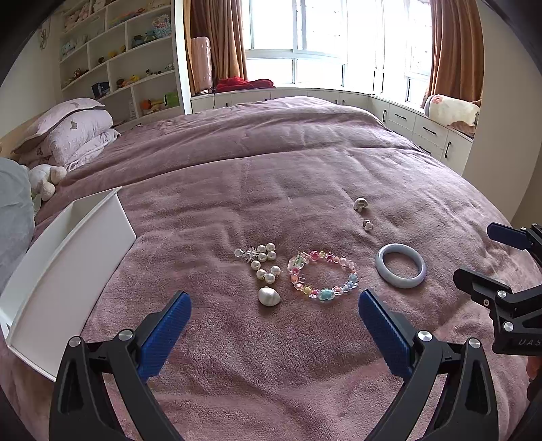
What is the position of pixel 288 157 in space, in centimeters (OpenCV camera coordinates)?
(3.6, -17.8, 46.3)

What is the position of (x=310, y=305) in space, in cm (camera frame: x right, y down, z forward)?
(3.8, 7.3, 20.0)

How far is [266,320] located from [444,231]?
305 mm

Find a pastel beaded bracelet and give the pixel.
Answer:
(322, 280)

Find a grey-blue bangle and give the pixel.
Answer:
(400,270)

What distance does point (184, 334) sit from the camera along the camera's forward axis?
17.6 centimetres

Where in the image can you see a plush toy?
(44, 180)

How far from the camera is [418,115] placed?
114.5 cm

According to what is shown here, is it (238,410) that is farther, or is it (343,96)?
(343,96)

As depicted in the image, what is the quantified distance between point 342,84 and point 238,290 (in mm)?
2873

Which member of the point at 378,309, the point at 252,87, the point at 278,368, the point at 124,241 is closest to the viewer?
the point at 378,309

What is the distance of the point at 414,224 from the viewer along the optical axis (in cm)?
27.5

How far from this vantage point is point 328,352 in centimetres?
16.2

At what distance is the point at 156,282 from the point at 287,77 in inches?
102.01

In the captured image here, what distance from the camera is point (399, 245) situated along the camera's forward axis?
0.25m

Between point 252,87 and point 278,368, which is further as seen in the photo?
point 252,87

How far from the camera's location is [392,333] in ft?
0.22

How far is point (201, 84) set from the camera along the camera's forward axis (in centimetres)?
148.7

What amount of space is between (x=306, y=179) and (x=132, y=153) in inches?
24.29

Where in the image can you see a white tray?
(61, 271)

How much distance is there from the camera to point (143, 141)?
2.610 feet
